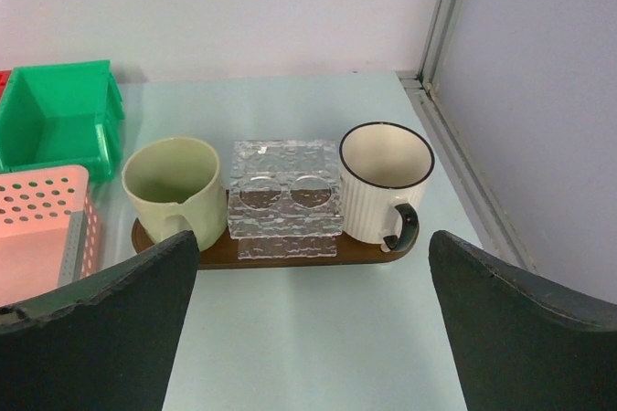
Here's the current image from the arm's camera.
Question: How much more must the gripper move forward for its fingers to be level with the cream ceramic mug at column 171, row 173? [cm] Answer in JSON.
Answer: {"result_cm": 18.7}

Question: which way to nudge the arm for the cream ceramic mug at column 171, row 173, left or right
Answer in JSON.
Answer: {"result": "left"}

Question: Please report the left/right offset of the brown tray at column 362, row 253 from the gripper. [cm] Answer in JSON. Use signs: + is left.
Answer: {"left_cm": -5.1}

